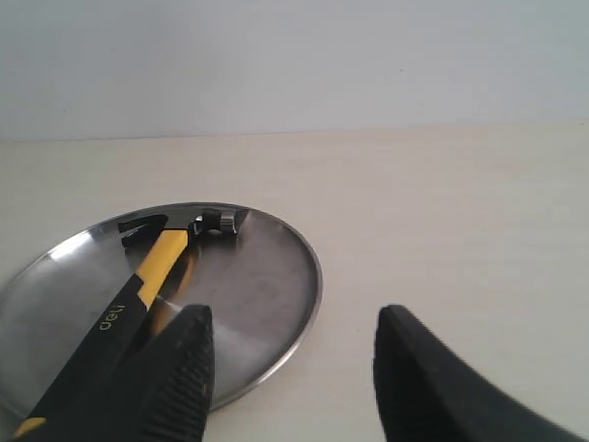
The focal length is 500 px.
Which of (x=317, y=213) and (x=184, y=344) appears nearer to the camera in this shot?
(x=184, y=344)

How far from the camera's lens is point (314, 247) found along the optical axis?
0.46 meters

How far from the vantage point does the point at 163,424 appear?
8.0cm

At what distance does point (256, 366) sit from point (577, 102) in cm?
56.7

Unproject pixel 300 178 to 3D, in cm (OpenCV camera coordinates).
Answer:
(0.6, -5.0, 57.7)

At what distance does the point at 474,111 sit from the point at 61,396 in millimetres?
592

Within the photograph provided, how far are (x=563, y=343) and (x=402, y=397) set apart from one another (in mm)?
305

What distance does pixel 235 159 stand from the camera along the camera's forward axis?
629 millimetres

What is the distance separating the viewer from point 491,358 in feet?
1.12

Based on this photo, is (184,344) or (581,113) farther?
(581,113)

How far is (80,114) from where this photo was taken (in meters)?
0.69

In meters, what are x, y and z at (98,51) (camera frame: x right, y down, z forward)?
(-0.252, -0.217, 0.635)

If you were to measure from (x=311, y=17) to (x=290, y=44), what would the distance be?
4.1 cm

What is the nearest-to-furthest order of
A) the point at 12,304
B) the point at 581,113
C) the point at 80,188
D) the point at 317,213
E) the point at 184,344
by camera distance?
the point at 184,344 → the point at 12,304 → the point at 317,213 → the point at 80,188 → the point at 581,113

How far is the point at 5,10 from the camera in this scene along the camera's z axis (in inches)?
23.87

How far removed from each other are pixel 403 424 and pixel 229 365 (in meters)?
0.26

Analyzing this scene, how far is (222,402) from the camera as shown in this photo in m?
0.31

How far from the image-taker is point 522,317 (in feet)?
1.22

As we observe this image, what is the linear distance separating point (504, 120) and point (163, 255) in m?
0.50

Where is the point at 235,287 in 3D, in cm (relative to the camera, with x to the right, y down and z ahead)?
(-4.9, 5.4, 41.2)

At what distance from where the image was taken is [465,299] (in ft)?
1.28

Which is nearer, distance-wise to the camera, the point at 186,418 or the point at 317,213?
the point at 186,418

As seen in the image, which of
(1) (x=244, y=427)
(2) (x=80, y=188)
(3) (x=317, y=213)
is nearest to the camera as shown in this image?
(1) (x=244, y=427)
